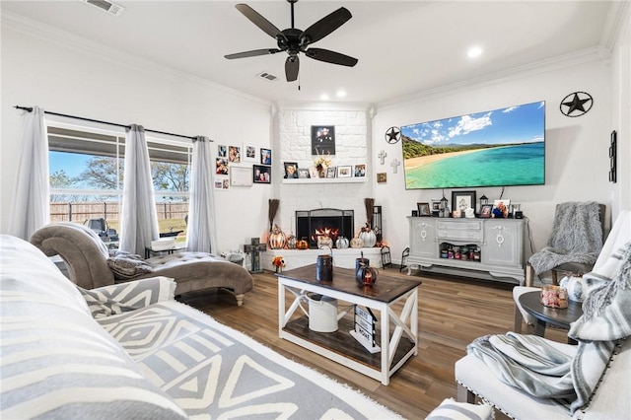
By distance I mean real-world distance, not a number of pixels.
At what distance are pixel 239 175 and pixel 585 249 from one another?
4.49 m

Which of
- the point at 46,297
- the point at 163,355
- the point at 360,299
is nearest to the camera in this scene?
the point at 46,297

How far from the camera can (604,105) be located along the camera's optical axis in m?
3.39

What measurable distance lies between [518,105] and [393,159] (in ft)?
6.06

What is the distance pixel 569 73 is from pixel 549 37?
0.74m

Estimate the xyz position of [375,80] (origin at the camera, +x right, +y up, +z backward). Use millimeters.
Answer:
(861, 1870, -4195)

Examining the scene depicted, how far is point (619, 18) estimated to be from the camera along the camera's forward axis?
8.86ft

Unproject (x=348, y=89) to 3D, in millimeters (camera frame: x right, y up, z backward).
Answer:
(511, 1869, -4500)

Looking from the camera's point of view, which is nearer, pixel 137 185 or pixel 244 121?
pixel 137 185

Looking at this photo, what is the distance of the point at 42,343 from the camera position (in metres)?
0.43

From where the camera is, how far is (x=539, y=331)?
69.3 inches

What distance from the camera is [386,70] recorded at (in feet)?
12.8

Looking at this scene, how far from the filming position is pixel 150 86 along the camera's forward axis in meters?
3.66

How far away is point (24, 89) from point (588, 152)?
20.1ft

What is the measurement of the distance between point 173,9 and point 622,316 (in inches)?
139

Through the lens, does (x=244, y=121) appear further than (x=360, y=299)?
Yes

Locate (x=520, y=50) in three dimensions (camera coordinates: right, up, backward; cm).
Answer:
(241, 187, -342)

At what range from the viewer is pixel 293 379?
3.28 feet

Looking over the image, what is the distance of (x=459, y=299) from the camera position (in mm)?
3307

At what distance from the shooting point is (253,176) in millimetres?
4855

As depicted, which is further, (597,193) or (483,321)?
(597,193)

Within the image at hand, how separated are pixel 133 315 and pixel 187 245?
96.7 inches

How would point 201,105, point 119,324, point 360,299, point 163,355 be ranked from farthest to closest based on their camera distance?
point 201,105 > point 360,299 > point 119,324 > point 163,355
